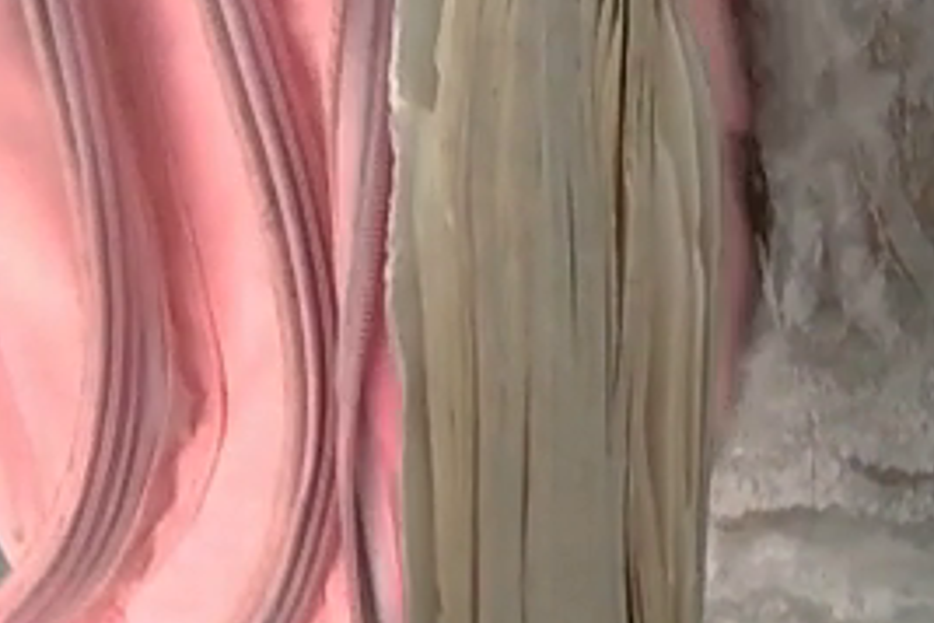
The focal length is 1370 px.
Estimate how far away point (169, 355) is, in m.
0.273
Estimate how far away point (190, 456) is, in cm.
27.9
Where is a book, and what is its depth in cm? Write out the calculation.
Location: (554, 246)
Edges: (406, 410), (710, 419)
Size in the image = √((710 − 406)² + (419 − 410)²) = 304 px
True size ≈ 1.4 cm
Depth = focal length × true size / size in the image = 1370 × 1.4 / 304 = 6.3 cm
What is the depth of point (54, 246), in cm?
27.3
